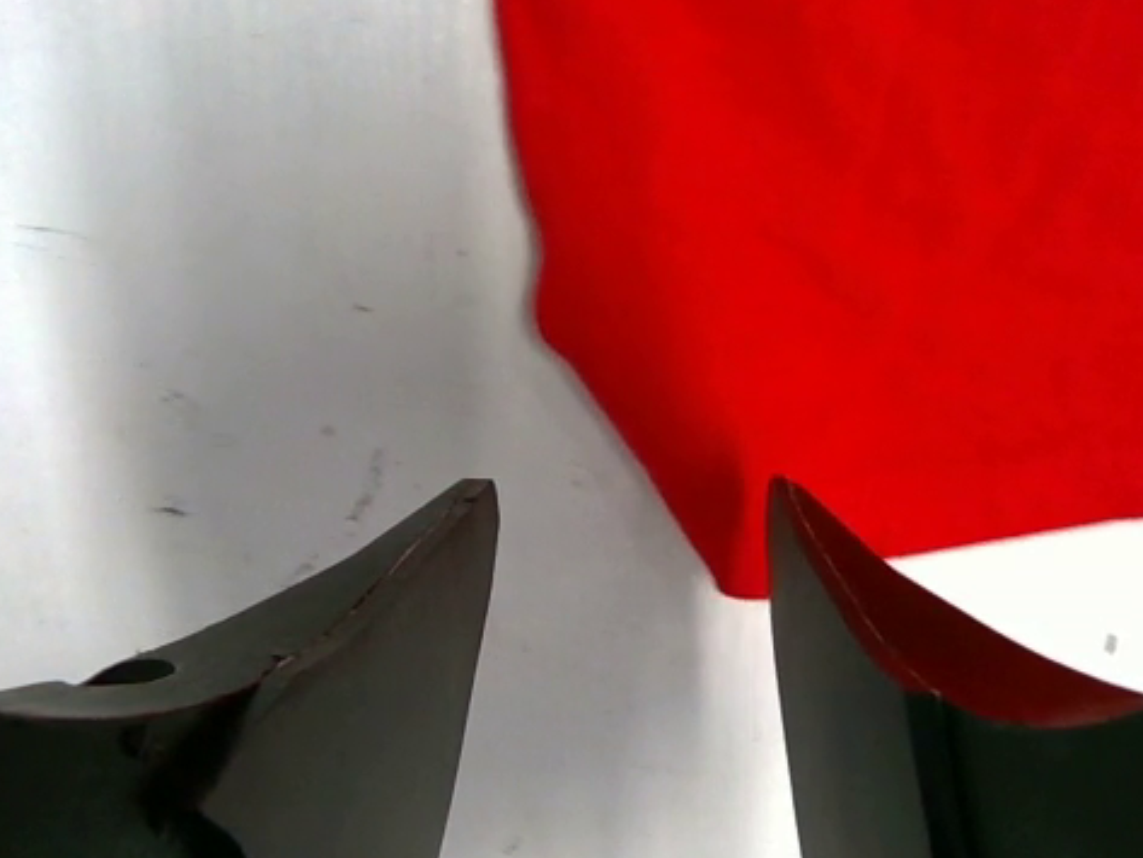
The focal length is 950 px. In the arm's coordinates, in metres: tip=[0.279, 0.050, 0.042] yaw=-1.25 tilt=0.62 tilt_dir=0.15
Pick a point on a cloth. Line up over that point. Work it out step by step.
Cloth: at (982, 151)
Where the gripper would land: (613, 434)
Error right in the picture ≈ 0.069 m
Error up in the picture ≈ 0.053 m
Picture right, in the arm's axes = (cos(yaw), sin(yaw)) = (cos(-1.25), sin(-1.25)) = (0.315, -0.949)
Picture up, in the arm's axes = (-sin(yaw), cos(yaw)) = (0.949, 0.315)
Move = error right × picture right + error up × picture up = 0.069 × (0.315, -0.949) + 0.053 × (0.949, 0.315) = (0.072, -0.049) m
New position = tip + move = (0.279, 0.050) + (0.072, -0.049) = (0.351, 0.001) m
Length of the move = √(0.072² + (-0.049)²) = 0.087 m
Lined up before the move (within 0.02 m)? 0.087 ≥ 0.02, so no
